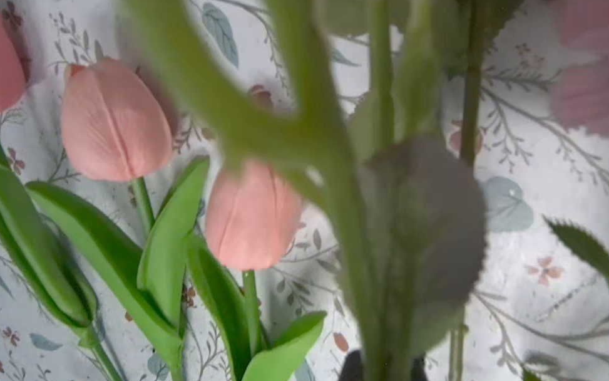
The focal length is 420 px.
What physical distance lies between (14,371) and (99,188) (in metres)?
0.202

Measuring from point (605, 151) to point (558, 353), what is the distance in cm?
7.2

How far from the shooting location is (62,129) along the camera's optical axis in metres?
0.170

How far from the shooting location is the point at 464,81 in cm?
11.8

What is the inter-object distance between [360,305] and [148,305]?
0.156 metres

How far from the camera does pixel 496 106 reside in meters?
0.117

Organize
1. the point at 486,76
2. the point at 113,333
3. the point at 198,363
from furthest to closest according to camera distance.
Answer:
the point at 113,333
the point at 198,363
the point at 486,76

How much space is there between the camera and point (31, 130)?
0.784 ft

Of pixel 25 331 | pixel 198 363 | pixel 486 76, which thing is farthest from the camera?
pixel 25 331

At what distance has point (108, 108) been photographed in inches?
6.42

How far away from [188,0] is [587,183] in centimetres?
14.9

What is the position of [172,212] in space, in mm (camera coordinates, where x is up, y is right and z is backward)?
(-7, -51, -190)

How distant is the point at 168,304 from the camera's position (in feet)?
0.721

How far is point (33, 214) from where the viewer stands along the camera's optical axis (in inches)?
9.25

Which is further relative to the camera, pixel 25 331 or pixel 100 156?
pixel 25 331

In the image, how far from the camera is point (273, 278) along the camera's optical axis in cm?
19.6

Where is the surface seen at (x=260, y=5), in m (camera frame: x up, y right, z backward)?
(0.060, -0.014, -0.145)

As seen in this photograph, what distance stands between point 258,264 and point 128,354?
159mm

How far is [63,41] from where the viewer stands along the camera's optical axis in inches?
7.90

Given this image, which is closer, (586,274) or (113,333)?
(586,274)

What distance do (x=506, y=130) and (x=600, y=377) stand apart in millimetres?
89

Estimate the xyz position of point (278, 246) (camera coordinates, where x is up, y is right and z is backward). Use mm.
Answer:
(-17, -7, -154)

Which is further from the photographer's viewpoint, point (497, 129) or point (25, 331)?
point (25, 331)
